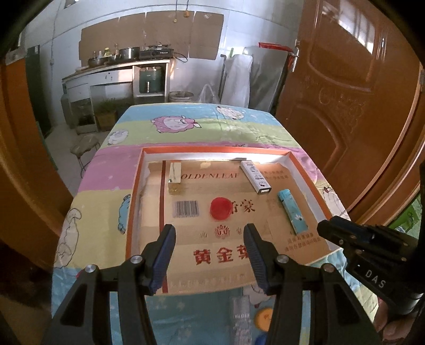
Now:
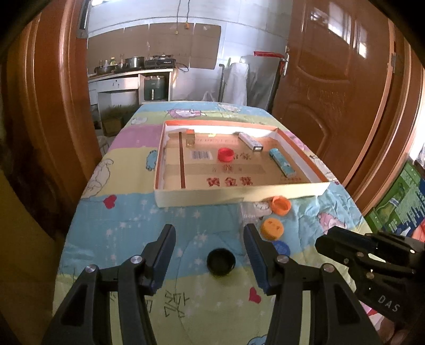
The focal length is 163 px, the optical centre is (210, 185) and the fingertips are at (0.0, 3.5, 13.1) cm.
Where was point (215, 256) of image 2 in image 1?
out of view
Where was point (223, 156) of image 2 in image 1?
[217, 210]
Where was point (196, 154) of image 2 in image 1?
[181, 208]
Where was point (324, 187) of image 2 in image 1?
[338, 250]
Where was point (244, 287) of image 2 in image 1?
out of view
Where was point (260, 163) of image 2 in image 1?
[266, 218]
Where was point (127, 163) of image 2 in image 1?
[96, 218]
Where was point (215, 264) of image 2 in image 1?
out of view
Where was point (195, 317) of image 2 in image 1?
out of view
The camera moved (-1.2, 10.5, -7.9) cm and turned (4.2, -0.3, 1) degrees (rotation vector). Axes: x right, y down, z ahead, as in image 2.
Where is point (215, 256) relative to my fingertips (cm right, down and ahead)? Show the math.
In image 1: out of view, so can't triangulate
Depth by eye ≈ 15.9 cm
Right of the camera ≈ 0.5 cm
Down from the camera ≈ 7.4 cm
Offset = (right, down, depth) − fingertips = (0.5, 7.4, 15.9) − (0.0, 3.5, 13.1) = (0.5, 3.9, 2.8) cm
Is that point where the fingertips would close? no
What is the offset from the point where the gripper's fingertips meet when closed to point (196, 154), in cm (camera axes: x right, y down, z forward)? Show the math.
In image 1: (181, 208)
Lens distortion: small
Corrected for the turn = (181, 208) rotated by (-4.2, 0.3, -1) degrees = (182, 221)
Shift in y = 221 − 154 = 67 px
Pixels from centre = 221 − 185 = 36 px
Depth = (focal length × move down − pixels from centre × move ahead) / shift = (163 × 10.5 − 36 × (-7.9)) / 67 = (1711.5 − (-284.4)) / 67 = 1995.9 / 67 = 29.8 cm
Right of the camera ≈ -2.7 cm
Down from the camera ≈ -5.6 cm
Offset = (right, down, depth) − fingertips = (-2.7, -5.6, 29.8) − (0.0, 3.5, 13.1) = (-2.7, -9.1, 16.7) cm
Is that point where the fingertips would close? no
